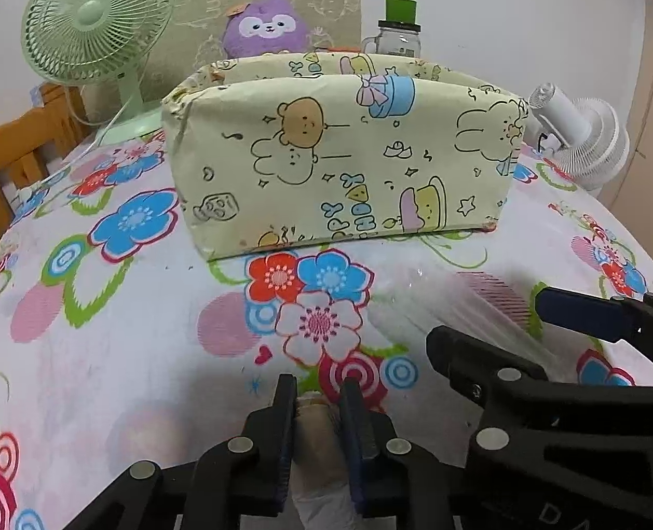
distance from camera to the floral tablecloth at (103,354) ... 133 mm
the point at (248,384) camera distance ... 126 mm
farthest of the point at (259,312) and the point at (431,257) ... the point at (431,257)
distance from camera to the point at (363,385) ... 128 mm
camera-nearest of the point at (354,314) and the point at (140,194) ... the point at (354,314)
